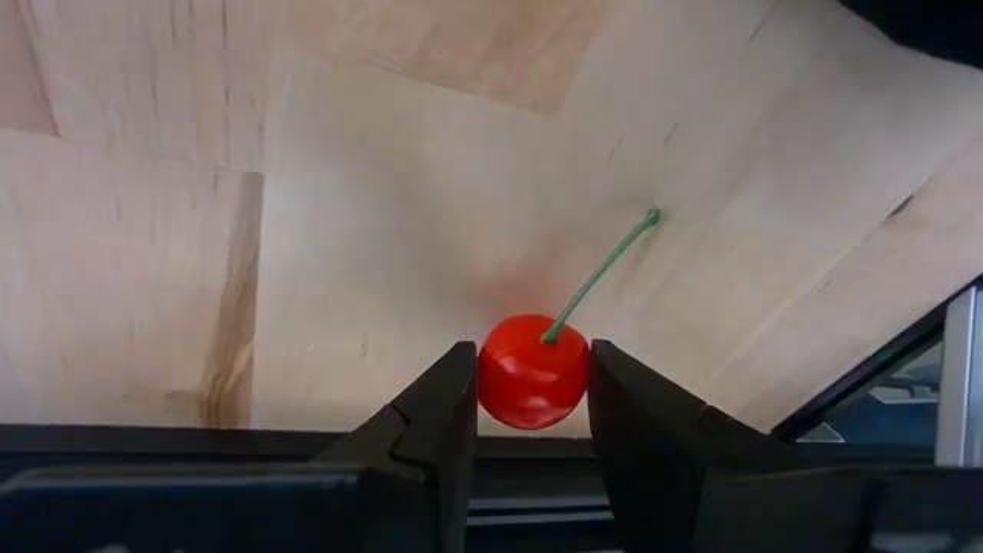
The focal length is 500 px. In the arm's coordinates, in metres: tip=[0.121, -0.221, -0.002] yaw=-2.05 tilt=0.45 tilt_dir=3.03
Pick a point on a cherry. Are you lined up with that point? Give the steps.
Cherry: at (533, 358)
Going straight down, the gripper lands at: (540, 367)
Offset right in the image ≈ -0.003 m
Offset up in the image ≈ 0.011 m
Image right, in the arm's axes = (cos(yaw), sin(yaw)) = (cos(-2.05), sin(-2.05)) = (-0.461, -0.887)
Image up, in the arm's axes = (-sin(yaw), cos(yaw)) = (0.887, -0.461)
Move = offset right × image right + offset up × image up = -0.003 × (-0.461, -0.887) + 0.011 × (0.887, -0.461) = (0.011, -0.002) m
New position = tip + move = (0.121, -0.221) + (0.011, -0.002) = (0.132, -0.223) m
Length of the move = √(0.011² + (-0.002)²) = 0.011 m
Lined up (within 0.02 m)? 0.011 < 0.02, so yes
